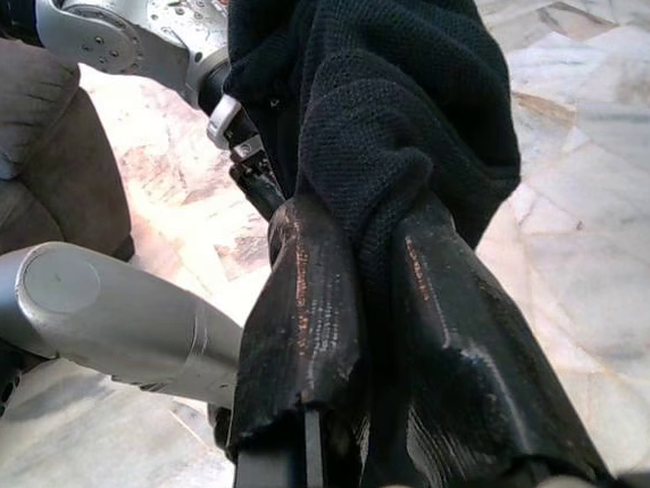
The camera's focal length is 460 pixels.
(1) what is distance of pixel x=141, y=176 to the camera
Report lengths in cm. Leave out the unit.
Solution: 129.3
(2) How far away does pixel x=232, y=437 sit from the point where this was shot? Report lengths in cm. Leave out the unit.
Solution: 6.6
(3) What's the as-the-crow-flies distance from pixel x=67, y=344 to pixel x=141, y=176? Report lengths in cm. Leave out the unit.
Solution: 107.4
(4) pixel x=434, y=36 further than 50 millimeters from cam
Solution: Yes.
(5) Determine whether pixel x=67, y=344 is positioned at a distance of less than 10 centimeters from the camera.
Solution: No.
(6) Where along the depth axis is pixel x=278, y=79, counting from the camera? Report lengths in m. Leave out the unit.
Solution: 0.117
